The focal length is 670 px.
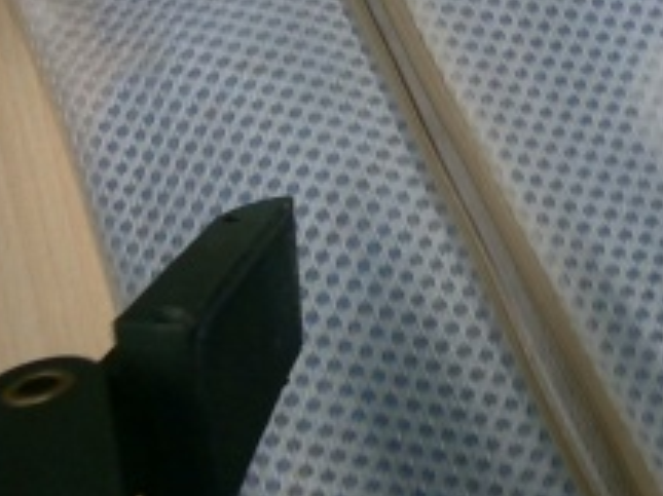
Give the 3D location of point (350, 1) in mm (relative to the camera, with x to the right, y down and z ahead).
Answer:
(5, -59, 159)

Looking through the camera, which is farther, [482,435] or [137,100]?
[137,100]

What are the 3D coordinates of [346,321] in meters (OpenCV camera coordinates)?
(0.004, 0.015, 0.144)

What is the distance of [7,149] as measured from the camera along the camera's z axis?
174mm

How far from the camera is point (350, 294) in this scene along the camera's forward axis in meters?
0.144

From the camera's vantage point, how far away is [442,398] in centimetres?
13.9

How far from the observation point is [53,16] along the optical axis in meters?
0.175

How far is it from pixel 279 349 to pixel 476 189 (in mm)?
69

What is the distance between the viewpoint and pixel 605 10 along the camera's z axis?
144mm

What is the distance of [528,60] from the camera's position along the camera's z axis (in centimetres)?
14.7

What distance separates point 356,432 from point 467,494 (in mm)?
26

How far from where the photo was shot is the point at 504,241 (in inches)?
5.55

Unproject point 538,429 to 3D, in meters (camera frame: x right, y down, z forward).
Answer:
(0.042, 0.037, 0.135)

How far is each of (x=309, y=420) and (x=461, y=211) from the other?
5.4 centimetres

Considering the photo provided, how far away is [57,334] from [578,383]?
115 mm

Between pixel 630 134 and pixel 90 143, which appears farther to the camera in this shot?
pixel 90 143

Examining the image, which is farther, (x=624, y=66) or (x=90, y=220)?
(x=90, y=220)

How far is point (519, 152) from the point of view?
0.476 feet

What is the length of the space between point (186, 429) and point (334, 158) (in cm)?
8.7

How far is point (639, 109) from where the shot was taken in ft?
0.465

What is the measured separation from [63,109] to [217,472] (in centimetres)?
12.0
